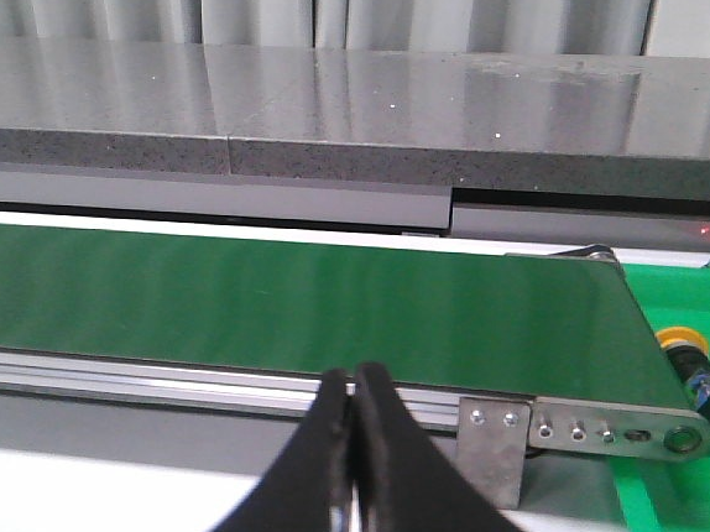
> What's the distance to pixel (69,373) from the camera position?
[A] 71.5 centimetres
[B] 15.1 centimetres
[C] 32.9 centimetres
C
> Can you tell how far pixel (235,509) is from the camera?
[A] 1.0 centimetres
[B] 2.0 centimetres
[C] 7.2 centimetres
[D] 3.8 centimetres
C
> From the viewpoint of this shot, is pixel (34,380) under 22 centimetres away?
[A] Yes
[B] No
B
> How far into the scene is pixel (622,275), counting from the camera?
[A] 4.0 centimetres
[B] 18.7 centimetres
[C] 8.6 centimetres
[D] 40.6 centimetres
D
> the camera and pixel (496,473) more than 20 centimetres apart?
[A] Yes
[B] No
A
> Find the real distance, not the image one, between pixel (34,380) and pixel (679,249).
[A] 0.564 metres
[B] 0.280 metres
A
